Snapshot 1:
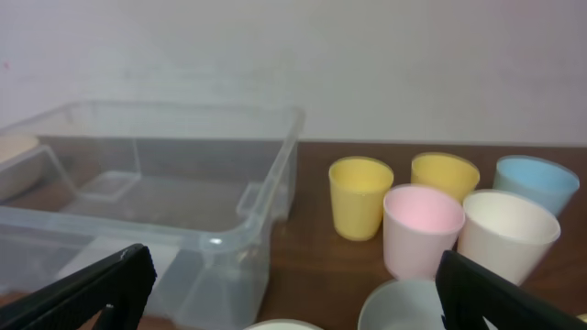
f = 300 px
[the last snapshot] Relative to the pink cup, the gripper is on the left.
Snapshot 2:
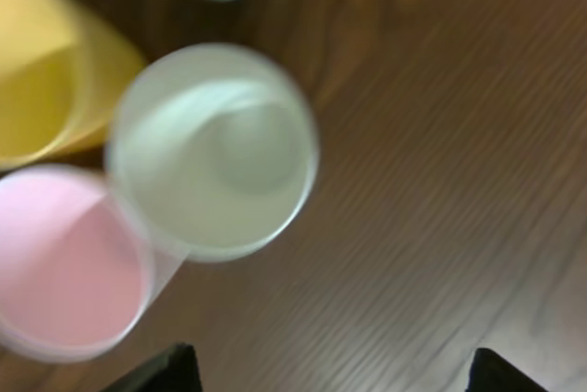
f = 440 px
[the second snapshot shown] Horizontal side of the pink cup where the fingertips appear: right
